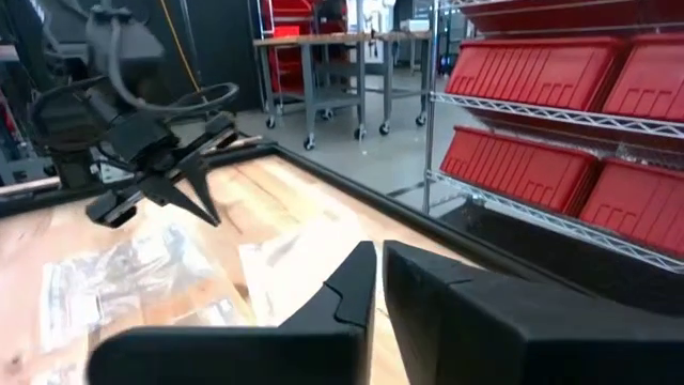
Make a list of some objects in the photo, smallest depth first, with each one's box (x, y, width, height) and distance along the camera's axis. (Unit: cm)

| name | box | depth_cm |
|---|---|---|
| clear plastic bag | [41, 225, 176, 127] | 36.0 |
| clear plastic bag | [239, 215, 130, 111] | 37.6 |
| workbench with wheels | [0, 141, 555, 244] | 48.8 |
| metal wire shelf | [431, 92, 253, 47] | 80.4 |
| red plastic bin | [603, 33, 81, 89] | 85.3 |
| red plastic bin | [580, 159, 104, 100] | 94.3 |
| red plastic bin | [446, 37, 178, 73] | 101.0 |
| metal wire shelf | [426, 170, 258, 104] | 102.4 |
| red plastic bin | [440, 127, 158, 89] | 112.0 |
| workbench with wheels | [253, 32, 177, 118] | 369.9 |
| red plastic bin | [274, 25, 26, 12] | 377.4 |

